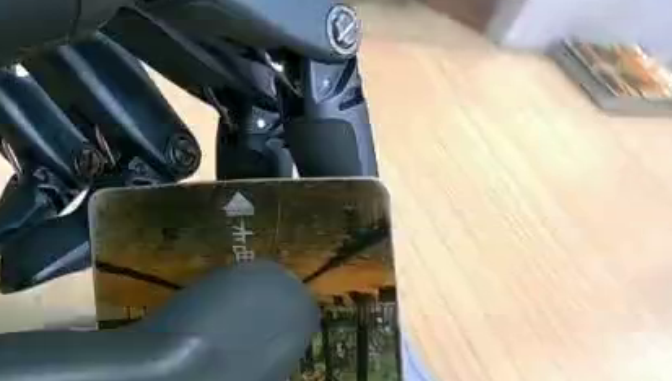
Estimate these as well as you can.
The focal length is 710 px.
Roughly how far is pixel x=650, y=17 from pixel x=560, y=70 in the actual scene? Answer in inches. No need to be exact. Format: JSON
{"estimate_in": 3}
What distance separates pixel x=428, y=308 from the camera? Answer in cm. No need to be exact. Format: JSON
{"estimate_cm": 26}
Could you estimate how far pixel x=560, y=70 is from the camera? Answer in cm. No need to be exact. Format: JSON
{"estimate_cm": 47}
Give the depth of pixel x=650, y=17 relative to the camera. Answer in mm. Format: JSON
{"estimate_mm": 493}
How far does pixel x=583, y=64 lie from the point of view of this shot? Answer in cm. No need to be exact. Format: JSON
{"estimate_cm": 46}
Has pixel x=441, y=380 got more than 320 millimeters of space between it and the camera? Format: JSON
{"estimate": false}
